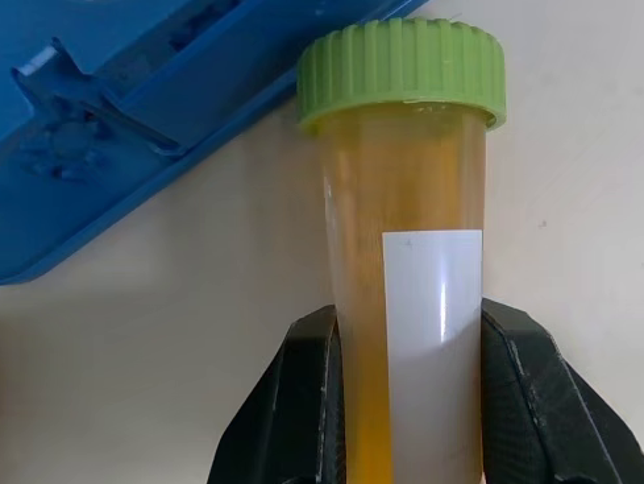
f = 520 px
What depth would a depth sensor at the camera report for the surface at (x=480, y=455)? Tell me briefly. It's roughly 8.1 cm from the lens.
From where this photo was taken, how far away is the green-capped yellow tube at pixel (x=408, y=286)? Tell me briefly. The depth is 7.7 cm.
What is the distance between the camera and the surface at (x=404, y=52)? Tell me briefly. The surface at (x=404, y=52) sits about 7.5 cm away.
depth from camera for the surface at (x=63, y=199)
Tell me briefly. Approximately 10.6 cm.
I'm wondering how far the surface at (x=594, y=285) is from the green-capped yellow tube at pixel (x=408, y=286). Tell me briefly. The distance is about 4.9 cm.
